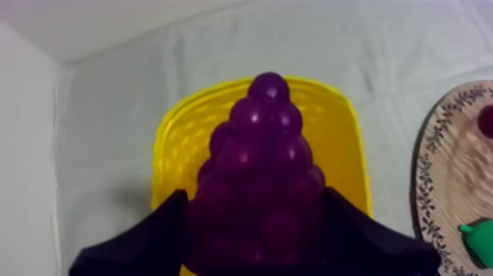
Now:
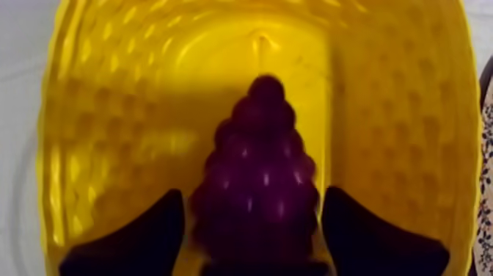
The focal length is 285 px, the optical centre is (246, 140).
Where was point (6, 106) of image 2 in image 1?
[87, 201]
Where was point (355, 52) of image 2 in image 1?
[316, 149]
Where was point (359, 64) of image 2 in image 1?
[319, 156]
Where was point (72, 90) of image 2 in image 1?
[165, 195]
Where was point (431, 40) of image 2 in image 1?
[345, 141]
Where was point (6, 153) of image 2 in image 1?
[90, 234]
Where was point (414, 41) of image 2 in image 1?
[339, 142]
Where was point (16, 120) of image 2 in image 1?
[98, 211]
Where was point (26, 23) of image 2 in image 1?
[93, 141]
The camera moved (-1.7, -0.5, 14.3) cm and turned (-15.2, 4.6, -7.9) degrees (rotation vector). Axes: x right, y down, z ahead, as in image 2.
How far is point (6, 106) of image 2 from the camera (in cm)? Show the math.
In image 1: (87, 201)
Lens distortion: too large to triangulate
Estimated depth ≈ 22.9 cm
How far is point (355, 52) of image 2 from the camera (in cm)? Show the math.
In image 1: (316, 149)
Lens distortion: too large to triangulate
Estimated depth ≈ 18.3 cm
